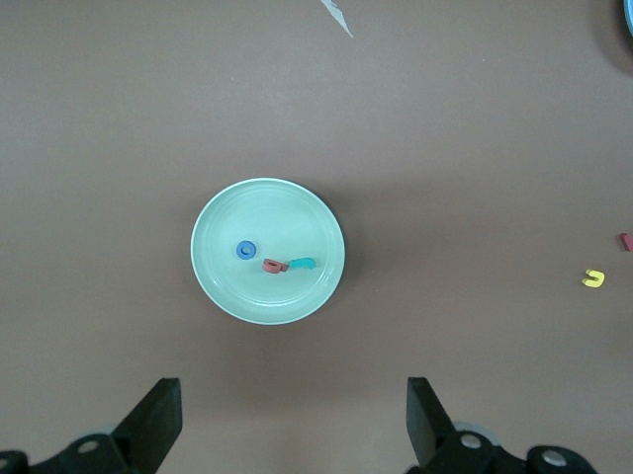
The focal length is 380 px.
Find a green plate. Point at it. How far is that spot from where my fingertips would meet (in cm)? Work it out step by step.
Where the fingertips would meet: at (295, 386), depth ~ 16.4 cm
Green plate: at (273, 212), depth ~ 50.1 cm
Forward = object depth - fingertip depth = 50.1 - 16.4 = 33.7 cm
Right of the fingertips ~ -5.0 cm
Down from the fingertips ~ -9.9 cm
Straight-line distance = sqrt(forward**2 + right**2 + down**2) = sqrt(33.7**2 + (-5.0)**2 + (-9.9)**2) = 35.5 cm
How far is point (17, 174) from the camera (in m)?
0.49
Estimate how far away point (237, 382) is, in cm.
57.3
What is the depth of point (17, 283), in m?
0.53
